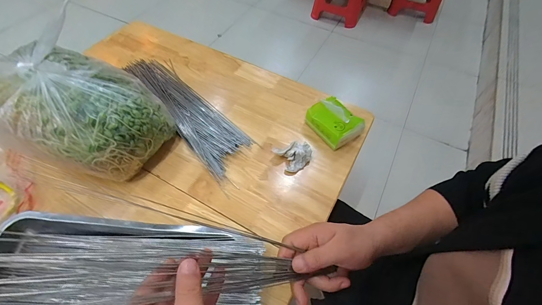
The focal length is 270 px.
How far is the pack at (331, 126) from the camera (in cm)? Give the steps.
Edge pixels: (316, 102), (352, 139)
Real span: about 11.2 cm
Span in the image = sqrt((352 - 316)^2 + (139 - 102)^2) = 52 px
Distance = focal length * real span / span in the image = 270 * 11.2 / 52 = 58.2 cm
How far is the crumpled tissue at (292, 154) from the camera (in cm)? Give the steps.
Edge pixels: (284, 169), (312, 152)
Real span: about 6.7 cm
Span in the image = sqrt((312 - 284)^2 + (169 - 152)^2) = 33 px
Distance = focal length * real span / span in the image = 270 * 6.7 / 33 = 54.8 cm
